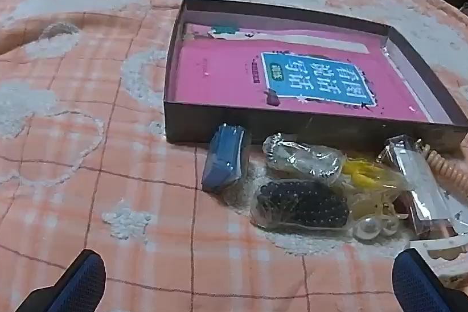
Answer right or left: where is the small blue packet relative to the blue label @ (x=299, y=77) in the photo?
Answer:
Left.
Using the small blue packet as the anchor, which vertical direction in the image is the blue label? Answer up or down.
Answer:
Up.
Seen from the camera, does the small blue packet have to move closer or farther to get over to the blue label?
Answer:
Farther.
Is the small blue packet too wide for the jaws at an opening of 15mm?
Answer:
Yes.
